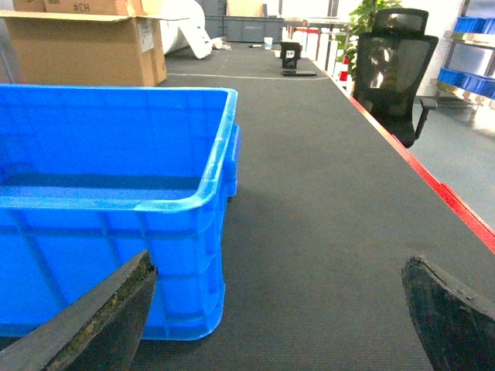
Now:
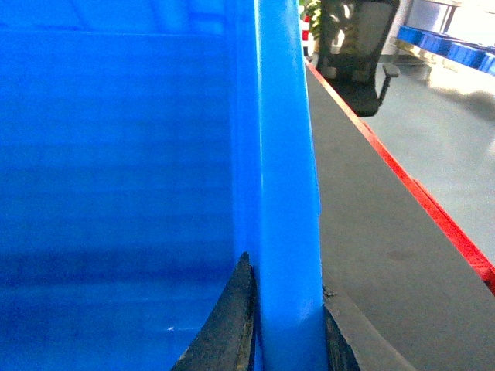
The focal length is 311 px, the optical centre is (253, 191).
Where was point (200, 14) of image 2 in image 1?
out of view
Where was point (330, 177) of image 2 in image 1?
[352, 176]
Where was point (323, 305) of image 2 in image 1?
on the gripper
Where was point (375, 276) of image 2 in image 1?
[390, 260]
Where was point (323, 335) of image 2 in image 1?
on the gripper
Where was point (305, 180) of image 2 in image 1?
moved
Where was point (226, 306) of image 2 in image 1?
on the gripper
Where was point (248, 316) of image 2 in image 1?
on the gripper
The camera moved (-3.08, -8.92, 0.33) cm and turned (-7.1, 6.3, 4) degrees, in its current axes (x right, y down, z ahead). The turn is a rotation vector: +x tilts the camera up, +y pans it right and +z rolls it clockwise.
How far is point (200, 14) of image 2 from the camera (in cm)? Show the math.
Same point in image 1: out of view, so can't triangulate
Depth by eye ≈ 26.0 cm
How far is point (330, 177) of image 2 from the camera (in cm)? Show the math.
Same point in image 1: (352, 176)
Lens distortion: small
With the camera's turn undone = (352, 176) rotated by (7.1, -6.3, -4) degrees = (314, 132)
Parallax in y = 132 - 177 = -45 px
Pixels from centre = 132 - 191 = -59 px
Depth = (focal length × move down - pixels from centre × move ahead) / parallax = (311 × (-8.92) - (-59) × 0.33) / (-45) = (-2774.12 - (-19.47)) / (-45) = -2754.65 / (-45) = 61.2 cm
